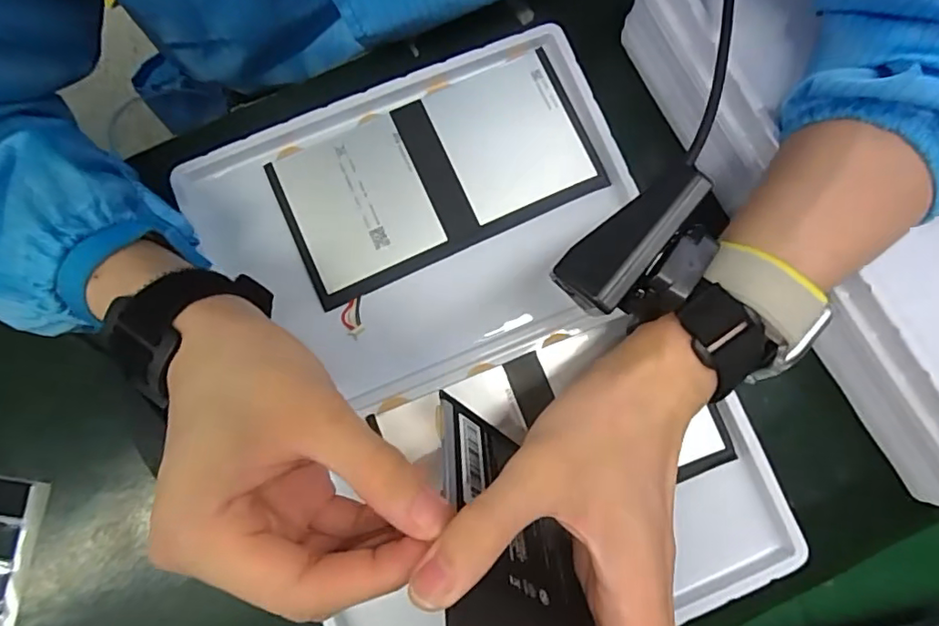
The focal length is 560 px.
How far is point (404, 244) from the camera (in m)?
0.300
